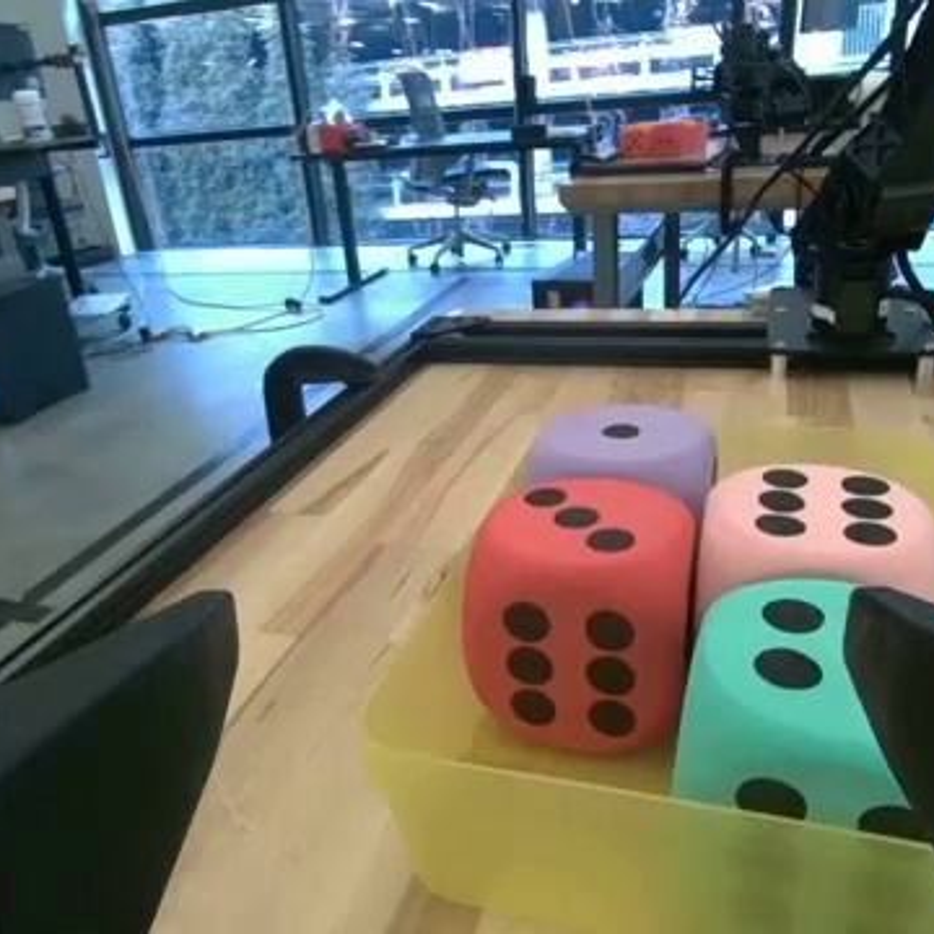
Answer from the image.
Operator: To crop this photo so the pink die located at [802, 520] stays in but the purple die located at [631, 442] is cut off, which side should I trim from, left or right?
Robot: left
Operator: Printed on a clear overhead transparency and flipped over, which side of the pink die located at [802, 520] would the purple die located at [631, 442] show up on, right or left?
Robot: right
